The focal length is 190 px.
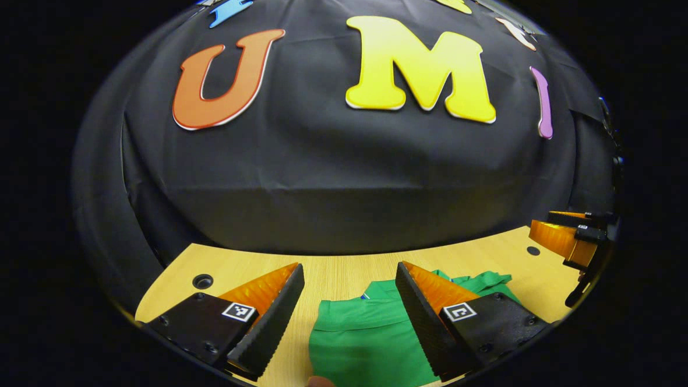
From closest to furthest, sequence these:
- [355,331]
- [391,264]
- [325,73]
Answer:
[355,331] → [325,73] → [391,264]

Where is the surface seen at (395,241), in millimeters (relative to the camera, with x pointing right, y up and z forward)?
(122, -130, 416)

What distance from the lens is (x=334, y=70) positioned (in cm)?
30.6

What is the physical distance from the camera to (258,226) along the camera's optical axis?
39.8 centimetres

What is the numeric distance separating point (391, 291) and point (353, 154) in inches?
11.40

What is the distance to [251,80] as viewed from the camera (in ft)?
0.99

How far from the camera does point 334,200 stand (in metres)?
0.37

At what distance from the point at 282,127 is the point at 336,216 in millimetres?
238

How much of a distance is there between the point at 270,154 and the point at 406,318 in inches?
16.43

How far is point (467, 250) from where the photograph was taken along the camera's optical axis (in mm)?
373

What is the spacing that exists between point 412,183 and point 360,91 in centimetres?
23.3

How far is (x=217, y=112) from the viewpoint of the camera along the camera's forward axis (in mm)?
314

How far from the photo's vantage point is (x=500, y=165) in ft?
1.26

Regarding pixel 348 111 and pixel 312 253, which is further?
pixel 312 253

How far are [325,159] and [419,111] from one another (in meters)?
0.22

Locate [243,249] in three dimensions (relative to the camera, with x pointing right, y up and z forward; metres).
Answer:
(-0.262, -0.162, 0.413)

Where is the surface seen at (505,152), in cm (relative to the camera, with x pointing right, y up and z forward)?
(46.1, 13.4, 37.1)

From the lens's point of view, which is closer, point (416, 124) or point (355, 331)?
point (355, 331)

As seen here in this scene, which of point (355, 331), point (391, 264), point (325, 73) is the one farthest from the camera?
point (391, 264)

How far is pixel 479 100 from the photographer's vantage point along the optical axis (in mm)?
329

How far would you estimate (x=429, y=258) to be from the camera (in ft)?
1.22

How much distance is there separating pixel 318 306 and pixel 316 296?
0.103 feet

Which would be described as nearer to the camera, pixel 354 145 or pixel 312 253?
pixel 354 145
